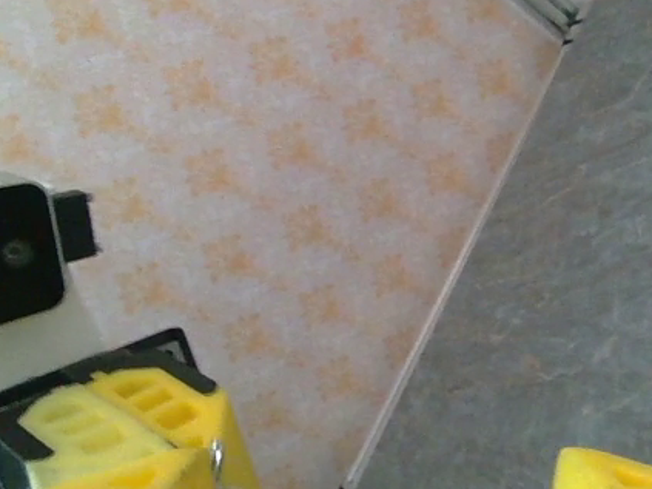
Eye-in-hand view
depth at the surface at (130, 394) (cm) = 17
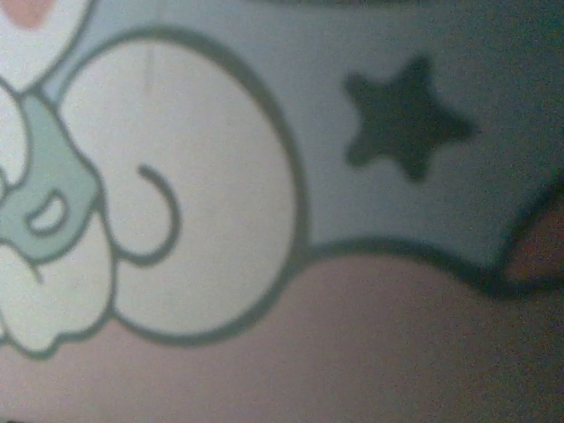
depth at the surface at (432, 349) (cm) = 3
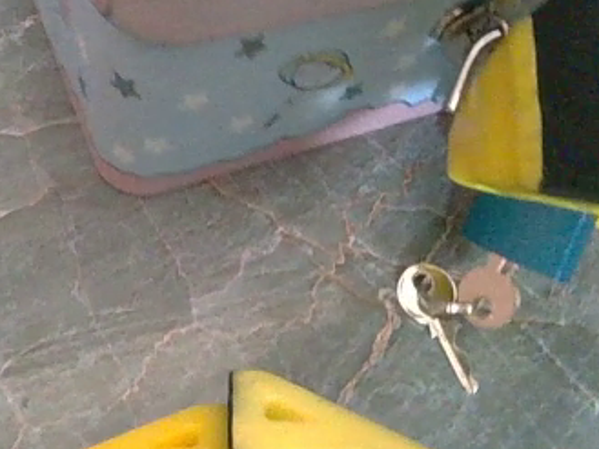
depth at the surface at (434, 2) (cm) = 14
